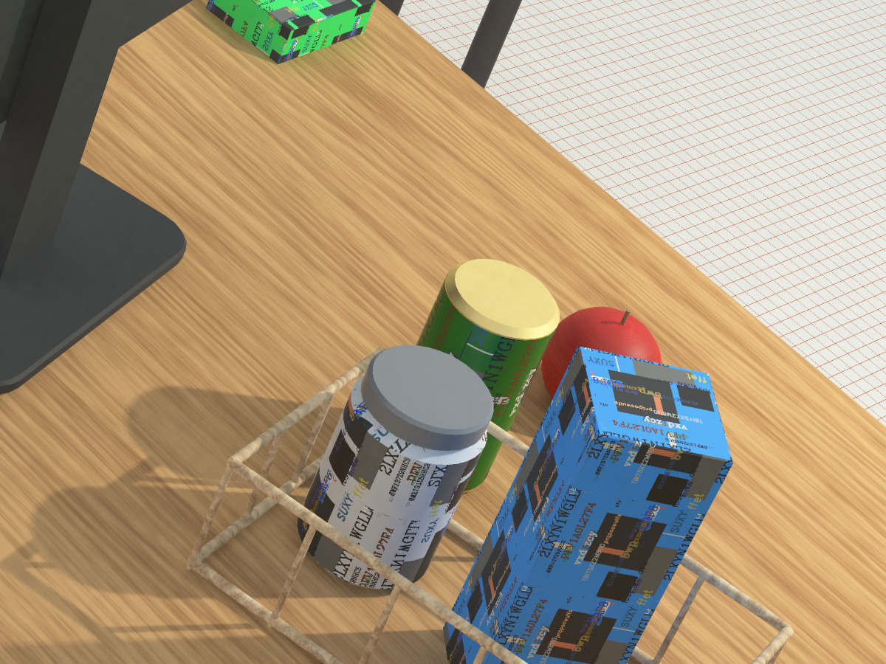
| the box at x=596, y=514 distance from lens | 1.5 m |
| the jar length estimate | 0.1 m |
